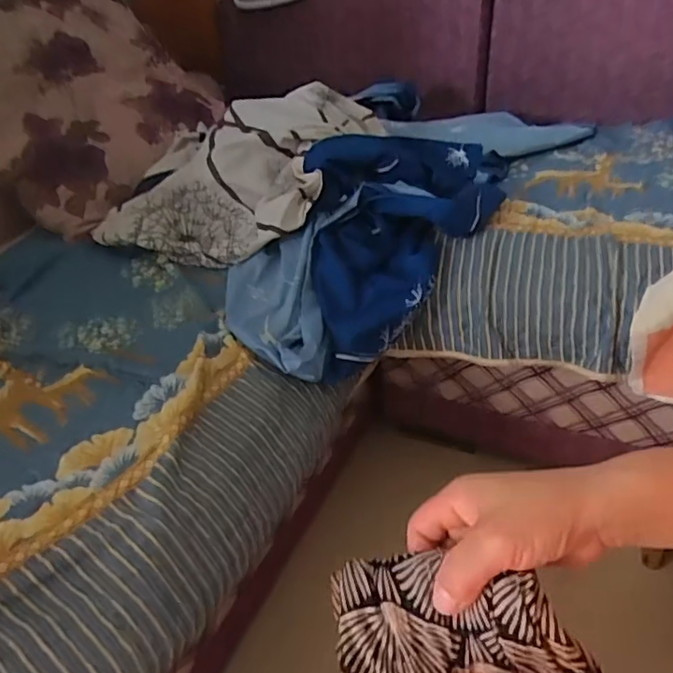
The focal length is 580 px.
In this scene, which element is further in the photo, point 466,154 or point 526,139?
point 526,139

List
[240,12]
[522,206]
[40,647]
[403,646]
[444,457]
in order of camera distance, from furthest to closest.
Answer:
[240,12]
[444,457]
[522,206]
[40,647]
[403,646]

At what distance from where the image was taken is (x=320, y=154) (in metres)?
0.894

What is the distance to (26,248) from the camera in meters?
0.943

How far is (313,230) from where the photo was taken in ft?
2.841

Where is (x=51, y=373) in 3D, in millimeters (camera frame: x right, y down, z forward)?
(-350, 45, 712)

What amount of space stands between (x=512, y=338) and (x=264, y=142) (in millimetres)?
480

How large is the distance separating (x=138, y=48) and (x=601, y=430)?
114.0 cm

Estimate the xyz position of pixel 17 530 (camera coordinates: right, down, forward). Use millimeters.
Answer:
(-298, 181, 542)

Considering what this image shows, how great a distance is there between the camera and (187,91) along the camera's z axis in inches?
47.62

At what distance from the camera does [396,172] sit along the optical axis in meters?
0.921

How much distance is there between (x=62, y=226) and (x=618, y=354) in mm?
904

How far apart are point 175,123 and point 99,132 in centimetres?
15.4

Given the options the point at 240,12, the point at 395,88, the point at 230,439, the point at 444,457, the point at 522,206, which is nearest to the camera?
the point at 230,439

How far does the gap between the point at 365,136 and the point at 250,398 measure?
0.503m

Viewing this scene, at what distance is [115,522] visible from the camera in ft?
1.774

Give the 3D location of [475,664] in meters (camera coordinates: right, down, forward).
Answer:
(0.075, 0.176, 0.312)

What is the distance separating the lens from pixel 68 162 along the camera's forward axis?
101.3 centimetres

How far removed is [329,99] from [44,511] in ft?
2.531

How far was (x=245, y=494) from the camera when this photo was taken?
626 mm

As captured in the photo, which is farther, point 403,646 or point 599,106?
point 599,106

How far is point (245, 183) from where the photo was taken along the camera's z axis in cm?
90.7
